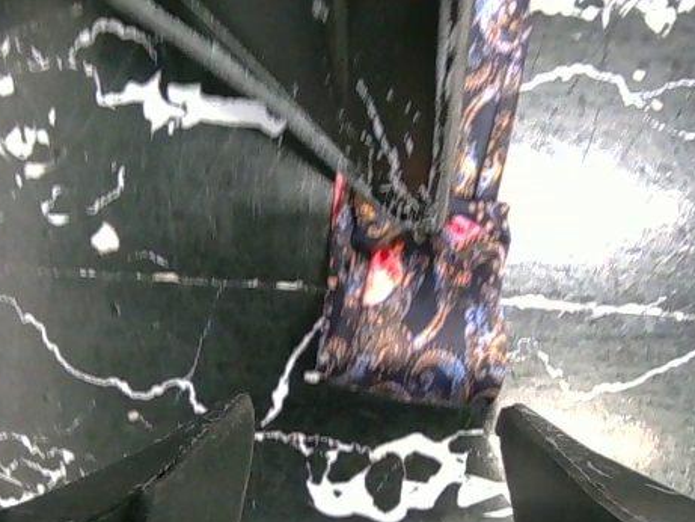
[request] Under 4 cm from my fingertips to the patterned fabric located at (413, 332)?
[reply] yes
